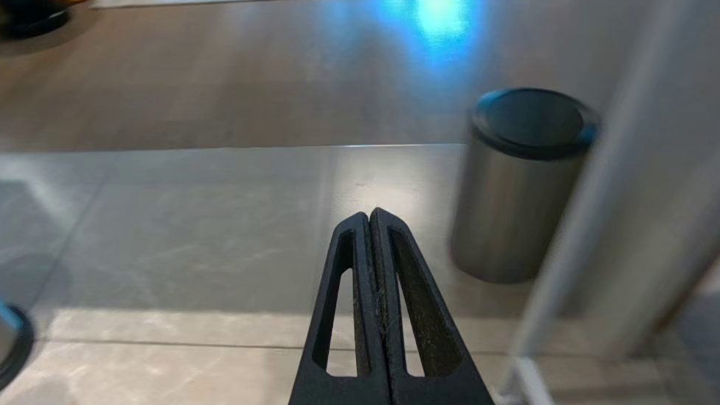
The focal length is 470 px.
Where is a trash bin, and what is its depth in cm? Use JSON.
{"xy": [533, 127], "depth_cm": 75.6}
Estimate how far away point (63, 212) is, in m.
1.15
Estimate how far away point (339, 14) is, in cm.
175.7
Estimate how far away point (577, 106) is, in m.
0.78
